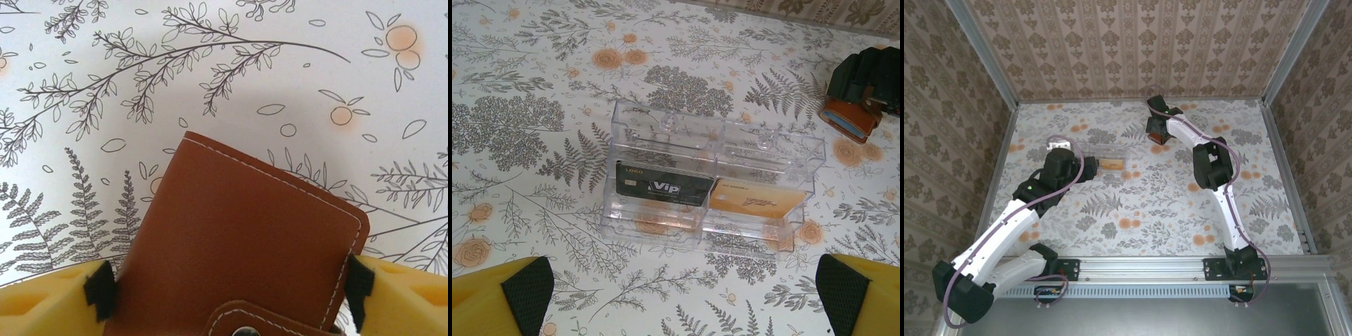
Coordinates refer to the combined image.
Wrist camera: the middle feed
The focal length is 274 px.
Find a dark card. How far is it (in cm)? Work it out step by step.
Location: (662, 185)
Edges: (615, 177), (707, 193)
Apparent size = sqrt((707 - 615)**2 + (193 - 177)**2) = 93 px
Physical size ~ 8.9 cm
Depth = focal length * physical size / apparent size = 274 * 8.9 / 93 = 26.2 cm
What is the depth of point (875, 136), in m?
0.408
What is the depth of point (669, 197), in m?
0.276
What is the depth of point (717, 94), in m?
0.393
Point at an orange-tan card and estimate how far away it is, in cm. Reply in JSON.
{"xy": [760, 203], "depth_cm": 27.2}
